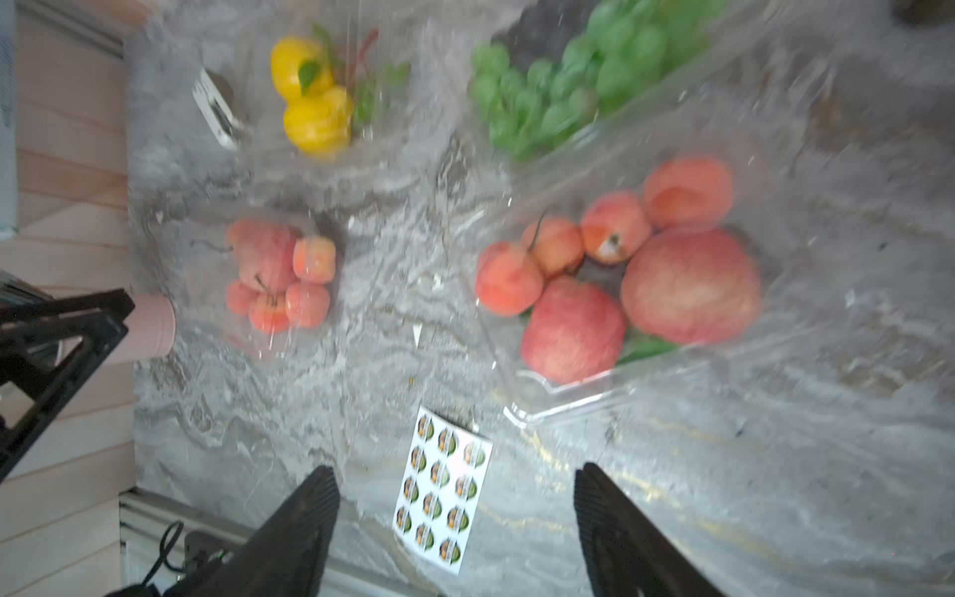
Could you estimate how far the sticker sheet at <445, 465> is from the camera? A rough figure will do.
~12 in
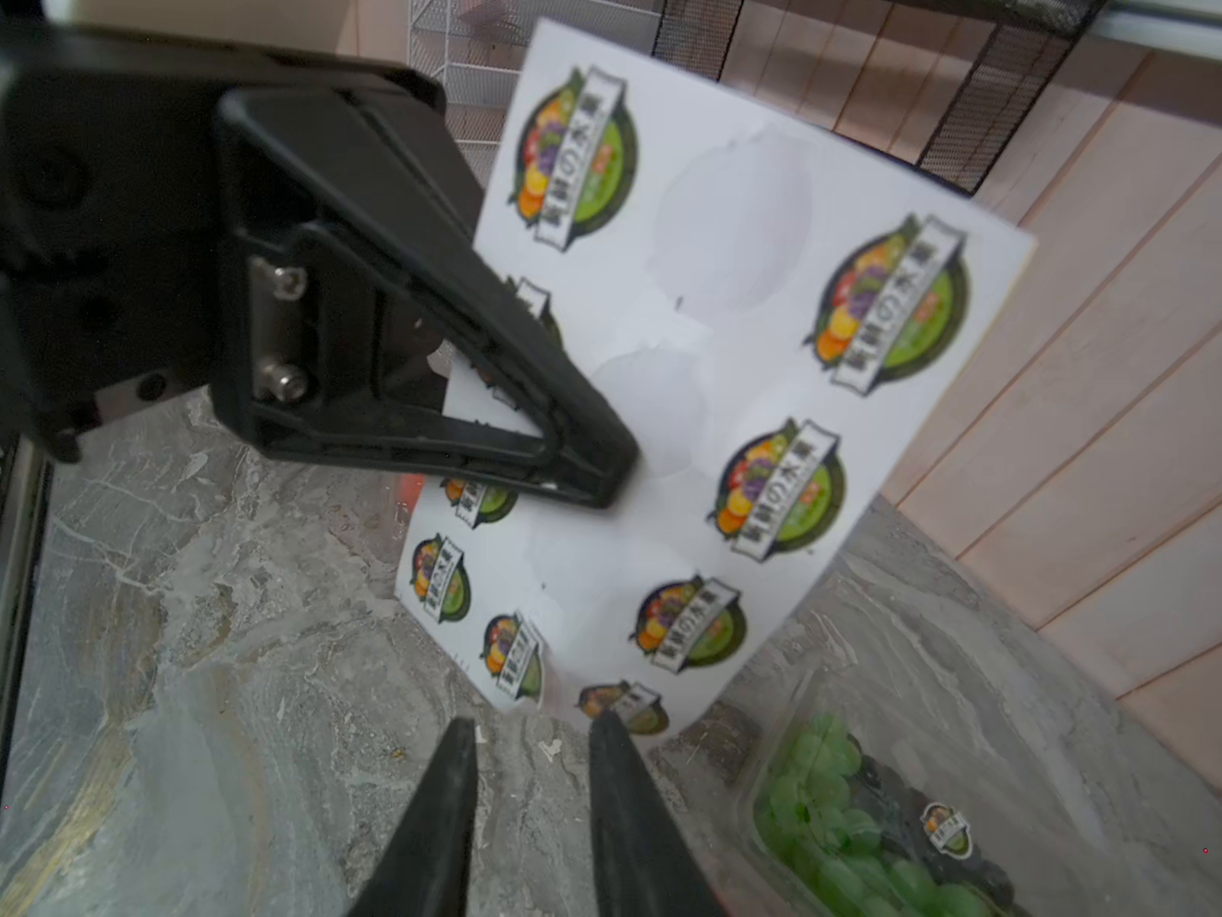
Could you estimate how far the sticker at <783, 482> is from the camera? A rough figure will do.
~3 in
